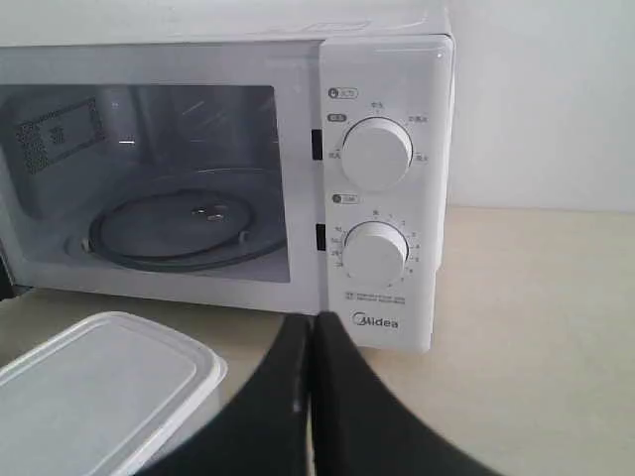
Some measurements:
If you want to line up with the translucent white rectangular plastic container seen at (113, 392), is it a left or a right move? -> left
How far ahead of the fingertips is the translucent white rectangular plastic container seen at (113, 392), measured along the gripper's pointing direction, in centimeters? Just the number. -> 15.8
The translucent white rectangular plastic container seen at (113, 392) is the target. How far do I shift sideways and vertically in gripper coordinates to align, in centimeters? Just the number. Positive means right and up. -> (-12.8, -14.5)
